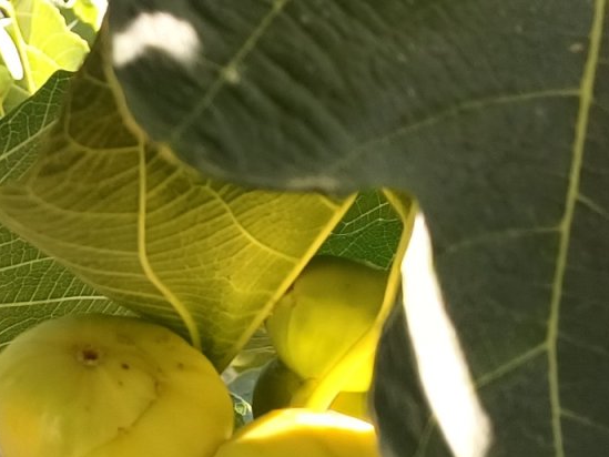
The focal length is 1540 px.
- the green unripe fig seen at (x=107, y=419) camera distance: 283 mm
